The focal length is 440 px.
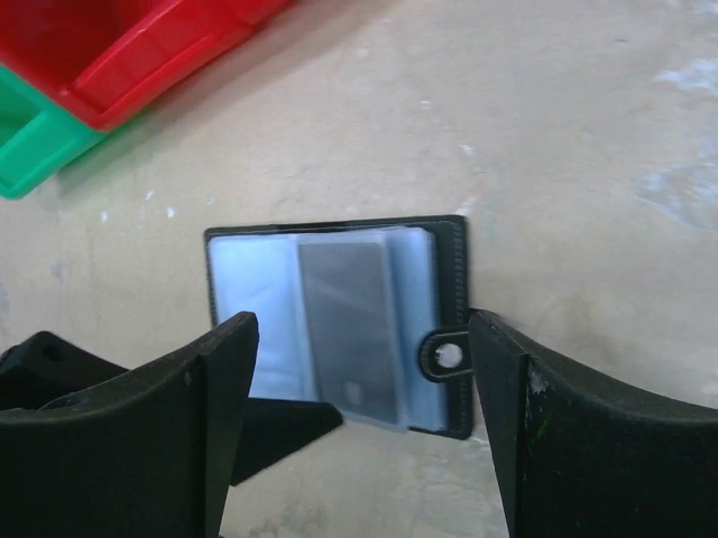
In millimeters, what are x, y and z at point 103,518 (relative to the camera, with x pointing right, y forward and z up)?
(-41, 67, -38)

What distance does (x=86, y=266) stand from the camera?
334 millimetres

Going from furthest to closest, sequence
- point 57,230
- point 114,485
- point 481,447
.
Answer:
point 57,230, point 481,447, point 114,485

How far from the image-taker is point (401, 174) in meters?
0.201

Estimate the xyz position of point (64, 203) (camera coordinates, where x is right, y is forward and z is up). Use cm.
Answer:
(-23.1, 33.3, 5.5)

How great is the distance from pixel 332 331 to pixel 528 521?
13.5cm

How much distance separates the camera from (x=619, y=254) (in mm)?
166

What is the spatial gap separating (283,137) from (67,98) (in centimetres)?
11.7

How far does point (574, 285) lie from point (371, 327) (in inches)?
3.52

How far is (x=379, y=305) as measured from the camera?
0.204 metres

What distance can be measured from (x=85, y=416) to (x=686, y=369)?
18.8cm

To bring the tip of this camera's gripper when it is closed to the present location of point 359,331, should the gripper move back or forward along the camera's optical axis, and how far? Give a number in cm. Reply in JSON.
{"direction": "forward", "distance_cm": 6.2}

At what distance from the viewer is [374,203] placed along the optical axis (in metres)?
0.210

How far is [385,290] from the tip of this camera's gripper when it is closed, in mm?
53

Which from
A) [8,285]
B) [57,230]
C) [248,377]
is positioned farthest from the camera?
[8,285]

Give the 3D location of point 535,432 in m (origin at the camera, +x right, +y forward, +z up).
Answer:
(0.036, 0.093, -0.033)

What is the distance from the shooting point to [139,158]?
0.283 meters

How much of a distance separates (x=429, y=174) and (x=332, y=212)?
2.12 inches

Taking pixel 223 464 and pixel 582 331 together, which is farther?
pixel 582 331

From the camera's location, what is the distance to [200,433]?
9.9cm

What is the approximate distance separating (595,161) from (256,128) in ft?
0.543

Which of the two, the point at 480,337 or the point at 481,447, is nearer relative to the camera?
the point at 480,337

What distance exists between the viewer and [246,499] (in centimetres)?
29.4

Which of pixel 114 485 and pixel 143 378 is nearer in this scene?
pixel 114 485

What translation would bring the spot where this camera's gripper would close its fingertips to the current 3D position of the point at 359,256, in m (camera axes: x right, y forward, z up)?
(-0.002, 0.055, 0.025)

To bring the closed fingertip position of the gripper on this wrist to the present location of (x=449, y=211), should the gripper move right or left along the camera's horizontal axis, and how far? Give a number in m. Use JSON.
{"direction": "right", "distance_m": 0.037}

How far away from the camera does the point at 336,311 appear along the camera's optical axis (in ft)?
0.707
